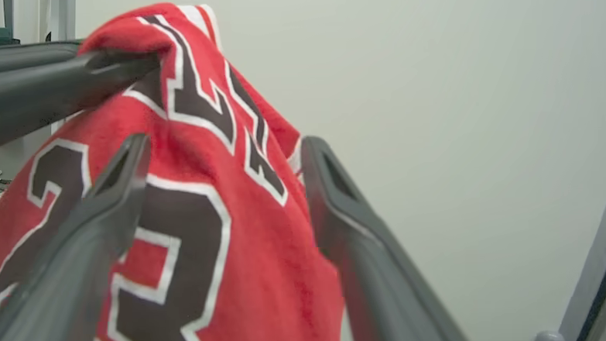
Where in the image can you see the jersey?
(200, 222)

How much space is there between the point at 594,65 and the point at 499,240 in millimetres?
276

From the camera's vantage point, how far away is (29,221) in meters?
0.103

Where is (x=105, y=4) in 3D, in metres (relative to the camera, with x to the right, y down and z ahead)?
(-0.394, -0.333, 0.673)

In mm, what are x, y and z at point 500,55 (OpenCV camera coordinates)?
(271, -161, 565)

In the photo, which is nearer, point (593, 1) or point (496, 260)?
point (593, 1)

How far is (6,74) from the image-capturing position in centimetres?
8.8

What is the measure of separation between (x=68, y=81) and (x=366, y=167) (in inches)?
23.15

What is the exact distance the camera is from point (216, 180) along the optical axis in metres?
0.097

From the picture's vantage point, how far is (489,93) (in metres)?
0.584

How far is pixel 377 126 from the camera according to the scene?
0.632 m

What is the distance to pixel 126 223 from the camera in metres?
0.076

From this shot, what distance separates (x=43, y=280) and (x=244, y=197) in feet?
0.181

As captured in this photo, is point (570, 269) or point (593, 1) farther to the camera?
point (570, 269)

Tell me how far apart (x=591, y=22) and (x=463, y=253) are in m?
0.369

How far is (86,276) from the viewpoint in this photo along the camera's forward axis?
60mm

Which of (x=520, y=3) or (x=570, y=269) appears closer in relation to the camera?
(x=520, y=3)

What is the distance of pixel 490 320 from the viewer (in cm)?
68.9
